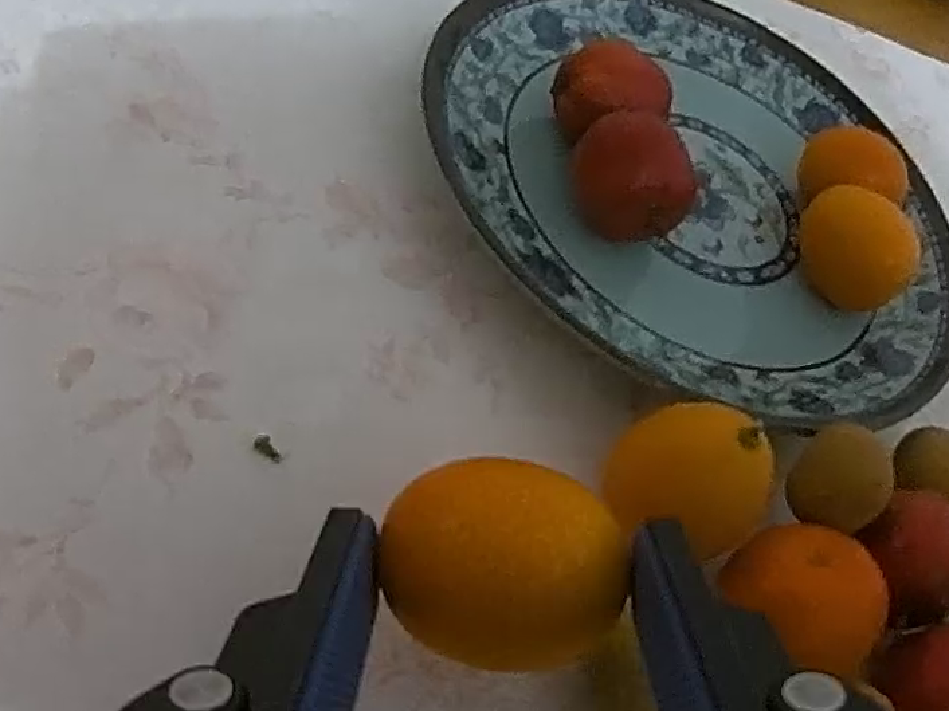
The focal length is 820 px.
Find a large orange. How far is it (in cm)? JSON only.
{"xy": [498, 560], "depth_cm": 10.9}
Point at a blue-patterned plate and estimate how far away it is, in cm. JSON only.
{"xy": [714, 311], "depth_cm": 20.5}
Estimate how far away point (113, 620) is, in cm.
12.5
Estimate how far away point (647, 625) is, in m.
0.104
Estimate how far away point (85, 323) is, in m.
0.155
